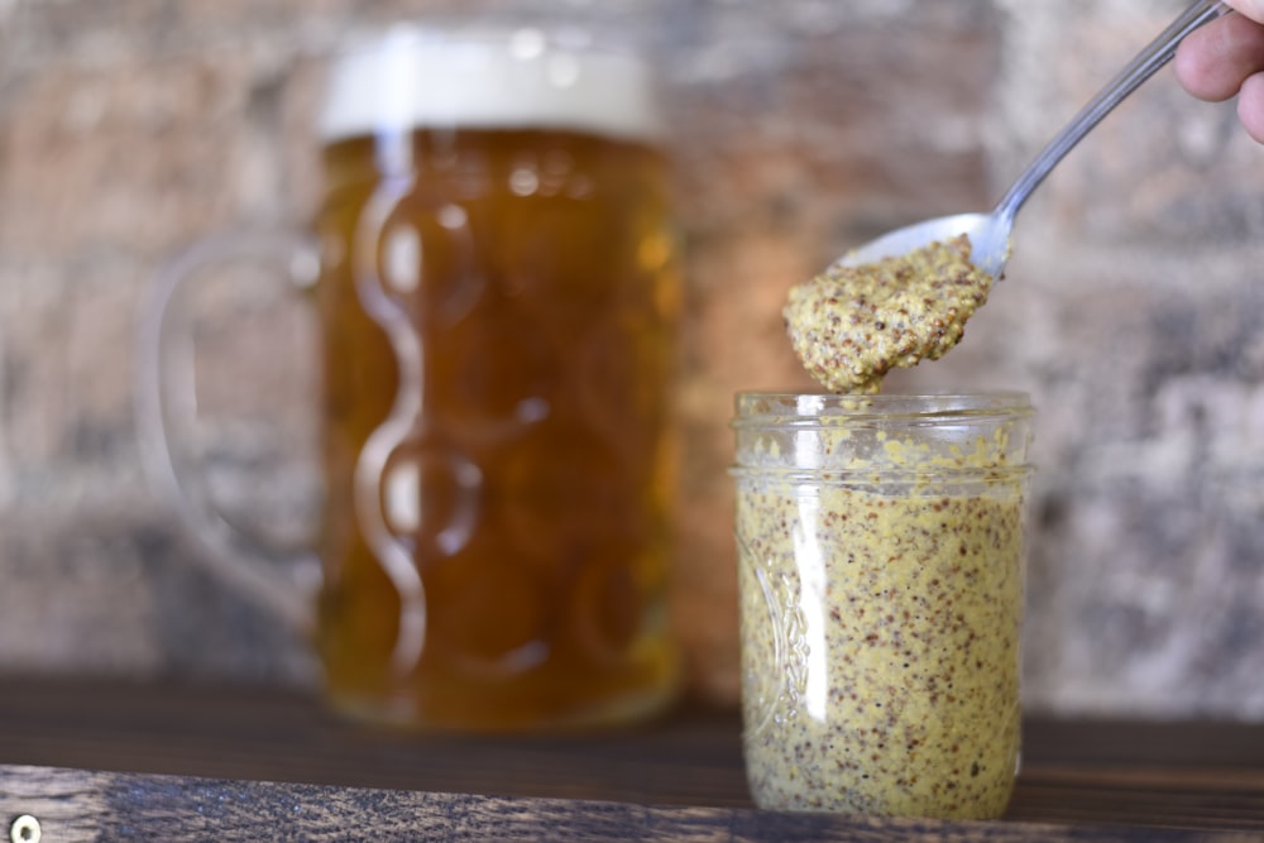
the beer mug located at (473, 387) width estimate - 6 inches
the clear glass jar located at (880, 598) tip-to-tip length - 4 inches
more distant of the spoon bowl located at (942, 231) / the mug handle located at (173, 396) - the mug handle
